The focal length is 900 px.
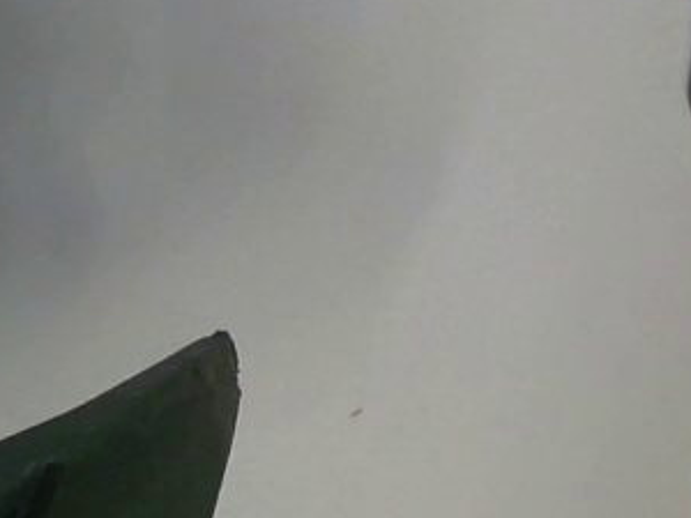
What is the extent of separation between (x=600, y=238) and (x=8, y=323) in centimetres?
14.9

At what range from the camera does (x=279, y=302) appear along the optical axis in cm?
19.8

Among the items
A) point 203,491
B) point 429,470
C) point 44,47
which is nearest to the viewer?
point 203,491

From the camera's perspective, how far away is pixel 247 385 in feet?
0.652

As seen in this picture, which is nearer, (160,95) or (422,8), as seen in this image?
(160,95)

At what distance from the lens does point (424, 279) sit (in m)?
0.216

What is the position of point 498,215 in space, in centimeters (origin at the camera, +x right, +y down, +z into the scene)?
(3.8, -1.1, 22.3)

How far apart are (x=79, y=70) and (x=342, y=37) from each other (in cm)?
5.2

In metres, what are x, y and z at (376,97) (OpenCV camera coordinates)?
(0.007, -0.035, 0.197)

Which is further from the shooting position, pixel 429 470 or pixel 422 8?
pixel 429 470

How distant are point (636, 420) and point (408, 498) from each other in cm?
8.5

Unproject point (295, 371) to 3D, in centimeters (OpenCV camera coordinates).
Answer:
(-1.0, 2.5, 20.4)

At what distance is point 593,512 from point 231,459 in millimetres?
127

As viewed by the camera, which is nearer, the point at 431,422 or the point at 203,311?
the point at 203,311

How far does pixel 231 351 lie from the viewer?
0.501 feet

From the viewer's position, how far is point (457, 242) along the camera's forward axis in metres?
0.218

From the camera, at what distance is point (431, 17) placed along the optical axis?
19.9 centimetres

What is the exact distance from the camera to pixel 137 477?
0.374 feet

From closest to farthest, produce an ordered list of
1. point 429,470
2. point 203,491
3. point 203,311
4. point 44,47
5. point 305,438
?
1. point 203,491
2. point 44,47
3. point 203,311
4. point 305,438
5. point 429,470

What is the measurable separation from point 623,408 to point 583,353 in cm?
2.9

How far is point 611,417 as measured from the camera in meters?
0.264

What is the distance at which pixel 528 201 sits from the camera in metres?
0.227

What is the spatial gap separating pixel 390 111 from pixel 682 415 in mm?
155
